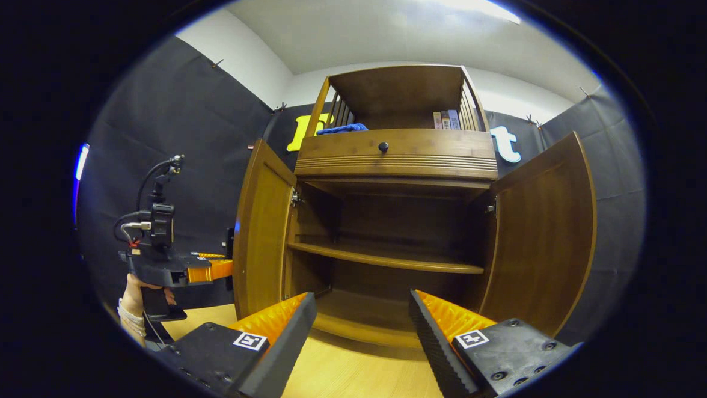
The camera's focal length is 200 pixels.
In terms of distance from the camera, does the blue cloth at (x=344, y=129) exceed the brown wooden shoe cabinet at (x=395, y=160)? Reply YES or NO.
YES
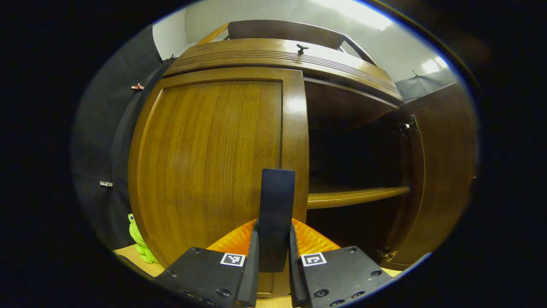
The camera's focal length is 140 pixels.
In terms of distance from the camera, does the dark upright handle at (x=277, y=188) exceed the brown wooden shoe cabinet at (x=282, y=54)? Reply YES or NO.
NO
